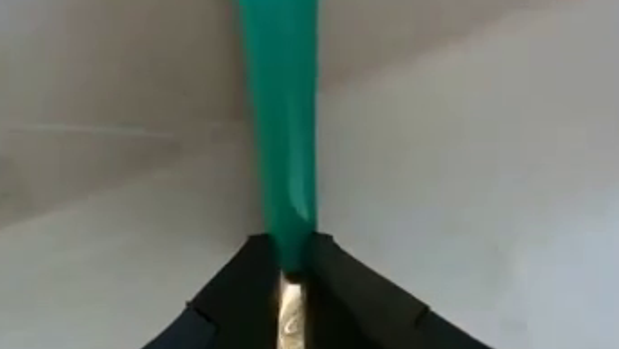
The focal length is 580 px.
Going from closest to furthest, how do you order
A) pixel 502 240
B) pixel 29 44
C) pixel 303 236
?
pixel 29 44 < pixel 303 236 < pixel 502 240

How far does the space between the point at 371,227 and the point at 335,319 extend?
43 mm

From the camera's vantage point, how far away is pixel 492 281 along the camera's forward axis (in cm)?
13.3

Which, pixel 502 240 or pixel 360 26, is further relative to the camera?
pixel 502 240

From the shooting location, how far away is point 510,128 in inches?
4.70

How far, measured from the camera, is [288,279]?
0.112 metres

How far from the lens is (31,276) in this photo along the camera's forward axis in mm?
102

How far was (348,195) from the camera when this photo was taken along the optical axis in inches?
4.51

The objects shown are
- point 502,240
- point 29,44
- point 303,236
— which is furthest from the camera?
point 502,240

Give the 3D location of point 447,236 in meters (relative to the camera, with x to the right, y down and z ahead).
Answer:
(0.027, 0.013, 0.125)

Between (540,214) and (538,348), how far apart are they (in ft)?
0.117

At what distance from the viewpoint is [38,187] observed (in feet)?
0.315

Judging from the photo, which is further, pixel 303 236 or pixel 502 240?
pixel 502 240

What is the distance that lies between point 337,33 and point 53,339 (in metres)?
0.079

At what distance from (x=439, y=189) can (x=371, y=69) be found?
1.17 inches

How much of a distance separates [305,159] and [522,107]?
0.044 metres

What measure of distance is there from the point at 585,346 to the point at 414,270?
53 millimetres

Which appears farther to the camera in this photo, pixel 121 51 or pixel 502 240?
pixel 502 240

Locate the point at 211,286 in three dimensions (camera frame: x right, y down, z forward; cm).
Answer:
(-1.4, 1.6, 8.1)

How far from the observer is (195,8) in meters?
0.093

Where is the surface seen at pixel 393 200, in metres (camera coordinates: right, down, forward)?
(0.016, 0.005, 0.118)

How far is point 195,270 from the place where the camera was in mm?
111

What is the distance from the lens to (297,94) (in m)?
0.100
